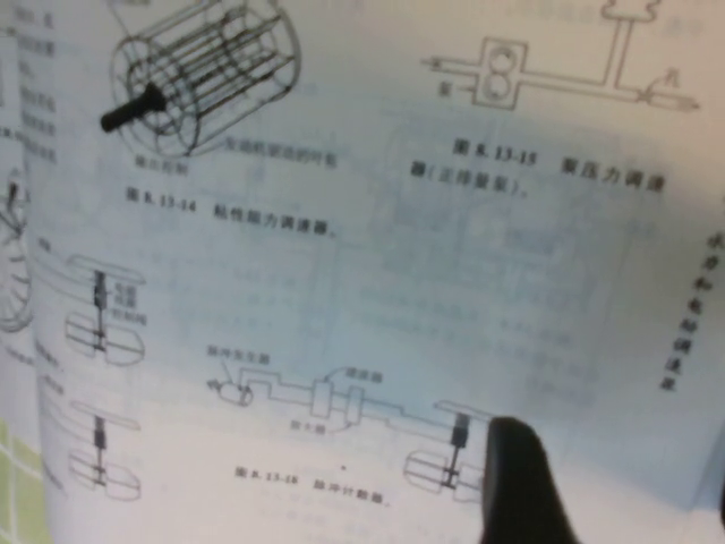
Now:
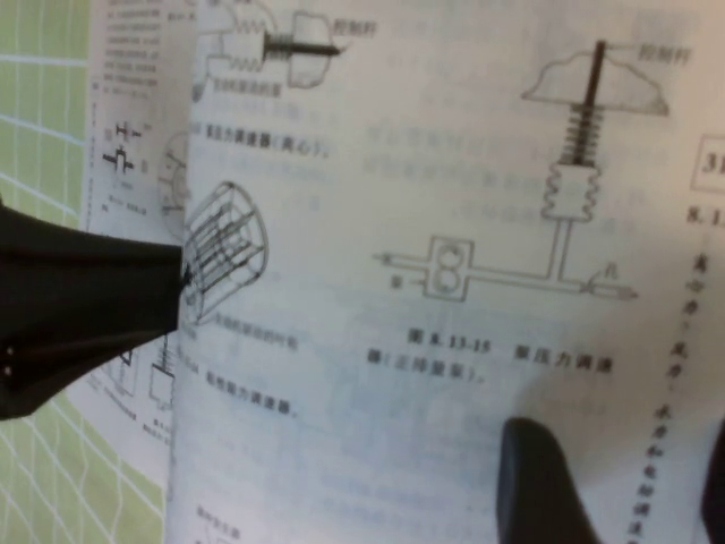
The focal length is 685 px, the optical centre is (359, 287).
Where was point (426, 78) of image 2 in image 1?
out of view
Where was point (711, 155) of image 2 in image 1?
out of view
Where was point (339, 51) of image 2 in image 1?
out of view
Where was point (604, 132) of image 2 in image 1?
out of view
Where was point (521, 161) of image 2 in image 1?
out of view
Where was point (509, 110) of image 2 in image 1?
out of view
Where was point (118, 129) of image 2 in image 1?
out of view
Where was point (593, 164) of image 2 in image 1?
out of view
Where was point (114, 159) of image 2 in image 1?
out of view
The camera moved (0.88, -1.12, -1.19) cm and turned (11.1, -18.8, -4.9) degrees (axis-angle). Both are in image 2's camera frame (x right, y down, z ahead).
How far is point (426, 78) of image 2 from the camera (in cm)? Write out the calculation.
Same point in image 1: out of view, so can't triangulate
Estimated depth ≈ 12.3 cm
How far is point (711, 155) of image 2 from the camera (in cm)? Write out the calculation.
Same point in image 1: out of view, so can't triangulate
Estimated depth ≈ 11.1 cm
